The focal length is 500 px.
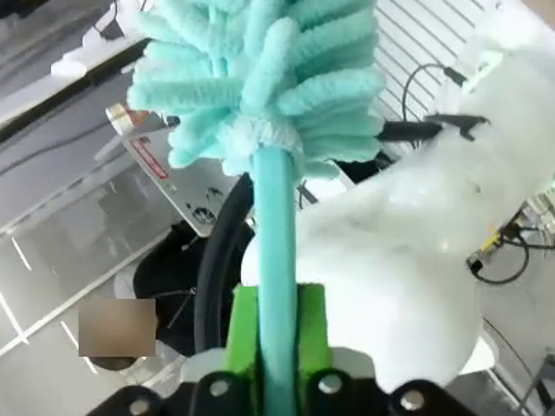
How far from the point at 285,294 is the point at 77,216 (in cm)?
296.4

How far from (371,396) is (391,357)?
227 mm

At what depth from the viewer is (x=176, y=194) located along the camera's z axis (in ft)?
3.61

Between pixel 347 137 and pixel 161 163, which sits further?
pixel 161 163

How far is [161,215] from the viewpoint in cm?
294.4

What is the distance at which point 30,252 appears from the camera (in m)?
2.67

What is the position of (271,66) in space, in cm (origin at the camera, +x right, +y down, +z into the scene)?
(-0.1, -3.4, 11.7)

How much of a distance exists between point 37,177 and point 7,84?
2.932ft

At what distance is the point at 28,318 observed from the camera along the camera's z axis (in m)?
2.50

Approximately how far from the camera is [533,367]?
214.1cm

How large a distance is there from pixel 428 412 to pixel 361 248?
259 mm

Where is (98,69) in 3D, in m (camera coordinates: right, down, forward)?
(-0.230, -0.178, 0.594)

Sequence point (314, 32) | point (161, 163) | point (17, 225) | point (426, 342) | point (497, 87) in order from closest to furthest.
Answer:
point (314, 32)
point (426, 342)
point (497, 87)
point (161, 163)
point (17, 225)

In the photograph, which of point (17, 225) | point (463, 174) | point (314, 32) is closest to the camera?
point (314, 32)

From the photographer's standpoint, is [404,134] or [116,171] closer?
[404,134]

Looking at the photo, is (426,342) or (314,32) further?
(426,342)

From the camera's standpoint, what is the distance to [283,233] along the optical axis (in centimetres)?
12.1

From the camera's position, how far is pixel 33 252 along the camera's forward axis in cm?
267.3

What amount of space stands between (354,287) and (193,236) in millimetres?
1660

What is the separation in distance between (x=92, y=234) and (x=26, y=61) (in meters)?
1.58

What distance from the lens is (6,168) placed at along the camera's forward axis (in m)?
2.79

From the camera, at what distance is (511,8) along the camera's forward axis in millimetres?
475

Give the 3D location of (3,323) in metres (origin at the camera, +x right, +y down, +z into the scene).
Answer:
(-1.541, 0.659, 2.456)
